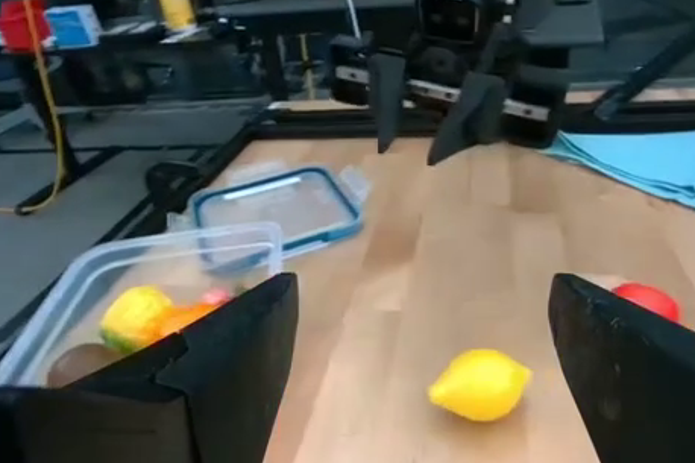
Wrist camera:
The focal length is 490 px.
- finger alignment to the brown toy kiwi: 8 inches left, 6 inches down
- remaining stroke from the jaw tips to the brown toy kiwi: 7 inches
